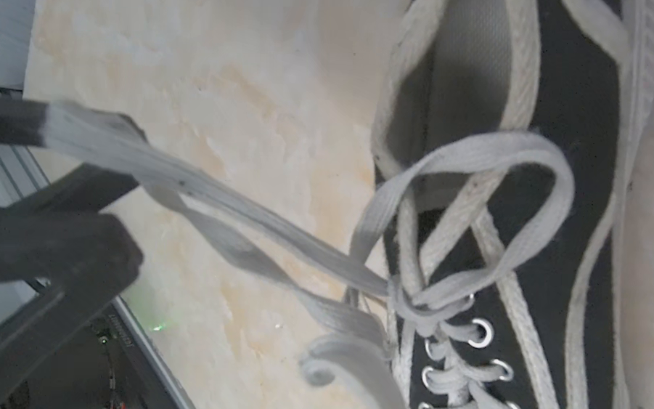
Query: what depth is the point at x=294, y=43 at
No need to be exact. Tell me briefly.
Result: That's 270 mm.
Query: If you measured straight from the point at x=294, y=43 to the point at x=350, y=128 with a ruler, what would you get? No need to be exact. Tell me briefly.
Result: About 56 mm apart.
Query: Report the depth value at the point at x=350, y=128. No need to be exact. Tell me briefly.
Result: It's about 245 mm away.
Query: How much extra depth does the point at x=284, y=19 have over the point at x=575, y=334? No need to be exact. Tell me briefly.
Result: by 154 mm
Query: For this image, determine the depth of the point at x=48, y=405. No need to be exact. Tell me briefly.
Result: 366 mm from the camera.
